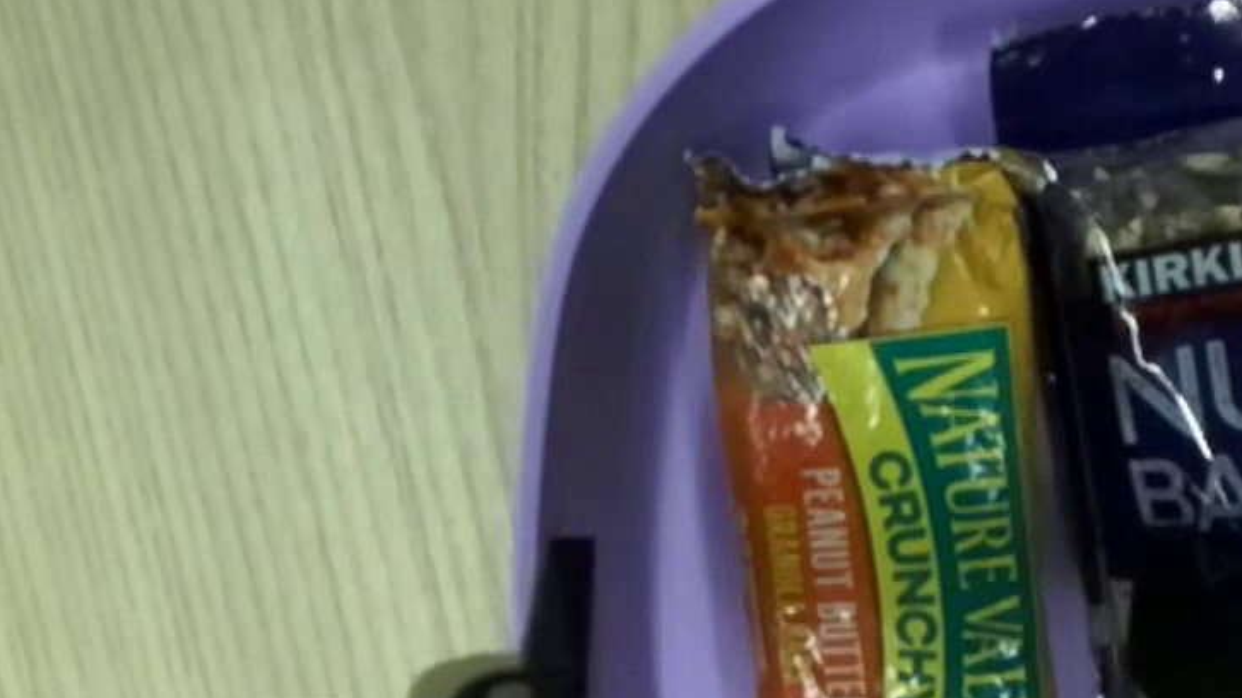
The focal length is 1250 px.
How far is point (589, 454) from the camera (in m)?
0.190
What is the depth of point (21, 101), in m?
0.212
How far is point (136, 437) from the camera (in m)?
0.219
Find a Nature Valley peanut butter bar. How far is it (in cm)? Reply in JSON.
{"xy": [873, 337], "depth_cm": 15.2}
